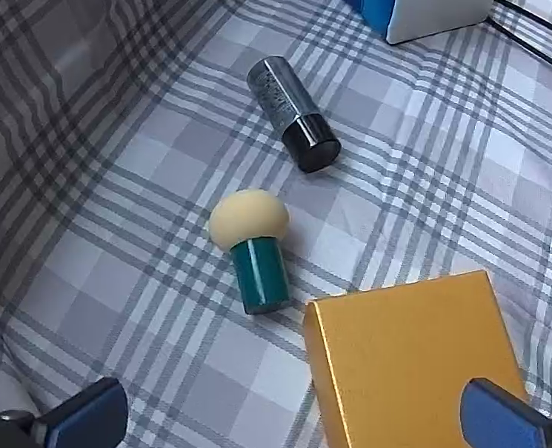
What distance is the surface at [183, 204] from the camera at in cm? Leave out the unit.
28.5
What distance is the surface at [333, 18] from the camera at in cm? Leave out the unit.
36.9
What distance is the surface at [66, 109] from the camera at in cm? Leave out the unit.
27.2
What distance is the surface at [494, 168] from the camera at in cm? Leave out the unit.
30.9
